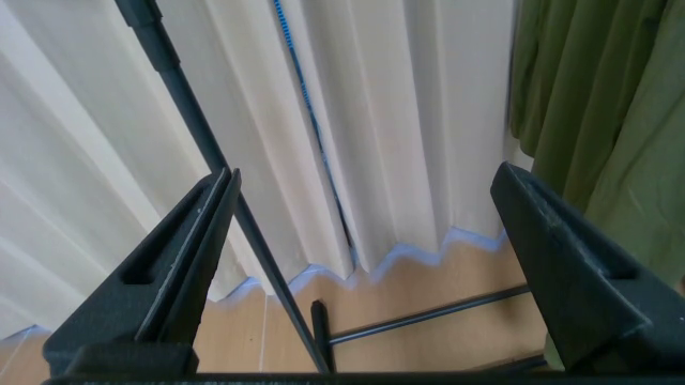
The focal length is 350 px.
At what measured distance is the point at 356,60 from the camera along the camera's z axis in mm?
582

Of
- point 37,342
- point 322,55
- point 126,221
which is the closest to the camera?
point 322,55

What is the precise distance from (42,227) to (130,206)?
0.203 m

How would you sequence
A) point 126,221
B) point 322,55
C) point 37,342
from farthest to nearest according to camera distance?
point 37,342
point 126,221
point 322,55

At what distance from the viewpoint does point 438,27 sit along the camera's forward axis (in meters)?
0.562

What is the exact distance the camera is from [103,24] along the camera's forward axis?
49.7 cm

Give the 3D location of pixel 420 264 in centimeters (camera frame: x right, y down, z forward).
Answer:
(23.2, 20.6, 98.5)

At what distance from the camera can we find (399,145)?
678 mm

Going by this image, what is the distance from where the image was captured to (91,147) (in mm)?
631

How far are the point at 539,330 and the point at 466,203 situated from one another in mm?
344

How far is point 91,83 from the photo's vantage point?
22.06 inches

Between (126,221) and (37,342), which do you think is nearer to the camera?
(126,221)

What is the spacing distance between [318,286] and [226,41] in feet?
2.299

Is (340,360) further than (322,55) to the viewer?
Yes

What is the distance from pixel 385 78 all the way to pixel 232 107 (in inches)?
10.78

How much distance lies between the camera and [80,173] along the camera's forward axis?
0.682m

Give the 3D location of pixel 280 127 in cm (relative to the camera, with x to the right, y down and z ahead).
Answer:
(-10.3, -11.6, 62.9)

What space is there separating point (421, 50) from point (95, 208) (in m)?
0.733

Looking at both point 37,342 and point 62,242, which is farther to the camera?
point 37,342

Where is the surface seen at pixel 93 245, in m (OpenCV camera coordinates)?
(-0.569, 0.124, 0.802)

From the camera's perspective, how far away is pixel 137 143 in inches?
25.13

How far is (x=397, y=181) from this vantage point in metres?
0.744

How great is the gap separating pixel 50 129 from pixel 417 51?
65.3 cm
